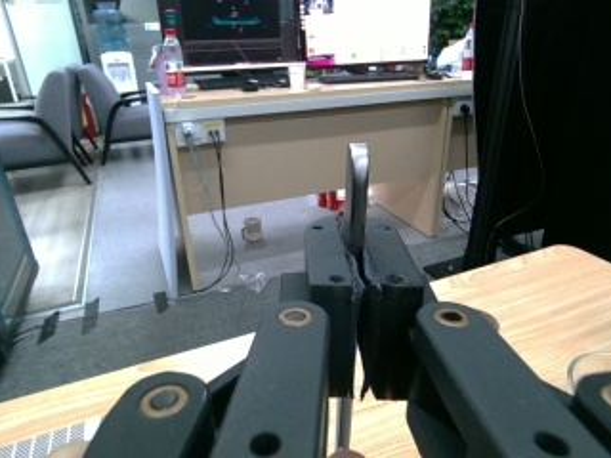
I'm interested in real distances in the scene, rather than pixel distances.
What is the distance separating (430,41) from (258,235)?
49.55 inches

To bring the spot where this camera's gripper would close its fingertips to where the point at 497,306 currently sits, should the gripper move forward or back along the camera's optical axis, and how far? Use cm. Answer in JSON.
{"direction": "forward", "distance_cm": 35.8}

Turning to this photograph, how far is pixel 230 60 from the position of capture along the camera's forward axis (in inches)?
70.79

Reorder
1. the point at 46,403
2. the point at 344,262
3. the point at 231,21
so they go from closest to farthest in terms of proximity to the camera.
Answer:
the point at 344,262 → the point at 46,403 → the point at 231,21

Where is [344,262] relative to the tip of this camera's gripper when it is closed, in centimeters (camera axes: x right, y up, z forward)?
(-0.3, 0.0, -2.5)

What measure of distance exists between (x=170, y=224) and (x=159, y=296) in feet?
1.016

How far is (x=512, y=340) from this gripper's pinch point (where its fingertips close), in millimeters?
379

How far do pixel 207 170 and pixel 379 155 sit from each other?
29.14 inches

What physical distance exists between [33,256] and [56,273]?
7.70 inches

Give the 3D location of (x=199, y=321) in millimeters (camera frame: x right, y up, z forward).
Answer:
(-382, -335, 1503)

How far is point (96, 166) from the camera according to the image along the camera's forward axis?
3336 mm

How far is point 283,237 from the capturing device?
2.098m

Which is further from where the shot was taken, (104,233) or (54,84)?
(54,84)

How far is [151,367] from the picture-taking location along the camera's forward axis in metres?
0.402

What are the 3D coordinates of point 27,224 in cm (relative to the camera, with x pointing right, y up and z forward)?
(-157.3, 2.7, 235.1)

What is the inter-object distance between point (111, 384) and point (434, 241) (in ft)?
6.034

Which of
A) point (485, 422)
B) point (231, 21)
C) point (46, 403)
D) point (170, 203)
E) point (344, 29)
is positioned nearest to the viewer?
point (485, 422)

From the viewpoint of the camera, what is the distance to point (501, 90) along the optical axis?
1368 millimetres

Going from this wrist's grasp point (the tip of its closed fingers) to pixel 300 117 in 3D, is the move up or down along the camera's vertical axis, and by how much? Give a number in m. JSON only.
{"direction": "up", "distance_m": 0.431}

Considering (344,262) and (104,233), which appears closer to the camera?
(344,262)

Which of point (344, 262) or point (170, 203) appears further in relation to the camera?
point (170, 203)

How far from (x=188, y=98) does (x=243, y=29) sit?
0.521 m

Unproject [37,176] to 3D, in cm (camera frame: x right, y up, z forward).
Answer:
(-204.7, 40.2, 316.7)

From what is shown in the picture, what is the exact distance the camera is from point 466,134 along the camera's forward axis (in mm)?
1909

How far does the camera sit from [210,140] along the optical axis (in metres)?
1.461

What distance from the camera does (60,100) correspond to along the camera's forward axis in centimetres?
280.7

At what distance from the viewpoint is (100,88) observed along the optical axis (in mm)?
3236
